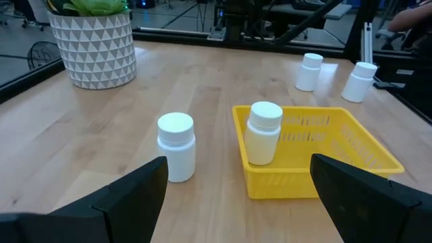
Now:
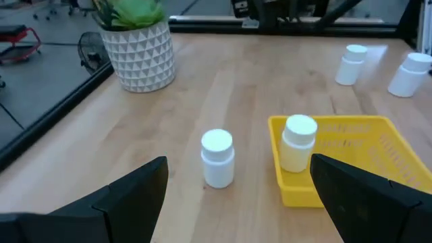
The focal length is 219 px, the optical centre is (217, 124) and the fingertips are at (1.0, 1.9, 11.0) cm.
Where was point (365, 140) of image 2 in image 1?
[327, 132]
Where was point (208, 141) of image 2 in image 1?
[166, 123]
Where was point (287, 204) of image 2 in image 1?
[253, 196]
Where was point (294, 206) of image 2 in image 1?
[261, 198]
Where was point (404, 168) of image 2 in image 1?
[368, 159]
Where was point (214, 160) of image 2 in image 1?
[173, 145]
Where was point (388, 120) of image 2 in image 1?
[348, 111]
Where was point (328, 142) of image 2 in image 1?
[293, 134]
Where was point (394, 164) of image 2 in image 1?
[358, 156]
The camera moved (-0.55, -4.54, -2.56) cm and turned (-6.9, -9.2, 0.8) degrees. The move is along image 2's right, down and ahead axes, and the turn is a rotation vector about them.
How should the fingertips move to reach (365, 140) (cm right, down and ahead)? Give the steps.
Match in image 1: (327, 132)
Lens distortion: small
Without the rotation = (327, 132) rotated by (6.9, 9.2, -0.8) degrees = (376, 103)
Shift in y = 103 − 140 = -37 px
Pixels from centre = 103 − 124 = -21 px
Depth = (focal length × move down − pixels from centre × move ahead) ÷ shift = (219 × (-4.54) − (-21) × (-2.56)) ÷ (-37) = (-994.26 − 53.76) ÷ (-37) = -1048.02 ÷ (-37) = 28.3 cm
Right of the camera ≈ 19.3 cm
Down from the camera ≈ 2.1 cm
From the fingertips = (right, down, depth) − fingertips = (19.3, 2.1, 28.3) − (1.0, 1.9, 11.0) = (18.3, 0.2, 17.3) cm
Would the fingertips close on that exact spot? no
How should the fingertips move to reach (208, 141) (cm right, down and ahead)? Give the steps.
Match in image 1: (166, 123)
Lens distortion: small
Without the rotation = (166, 123) rotated by (6.9, 9.2, -0.8) degrees = (202, 97)
Shift in y = 97 − 141 = -44 px
Pixels from centre = 97 − 124 = -27 px
Depth = (focal length × move down − pixels from centre × move ahead) ÷ shift = (219 × (-4.54) − (-27) × (-2.56)) ÷ (-44) = (-994.26 − 69.12) ÷ (-44) = -1063.38 ÷ (-44) = 24.2 cm
Right of the camera = (x − centre x) × depth ÷ focal length = (208 − 217) × 24.2 ÷ 219 = -1.0 cm
Down from the camera = (y − centre y) × depth ÷ focal length = (141 − 124) × 24.2 ÷ 219 = 1.9 cm
From the fingertips = (right, down, depth) − fingertips = (-1.0, 1.9, 24.2) − (1.0, 1.9, 11.0) = (-2.0, 0.0, 13.2) cm
Would the fingertips close on that exact spot? no
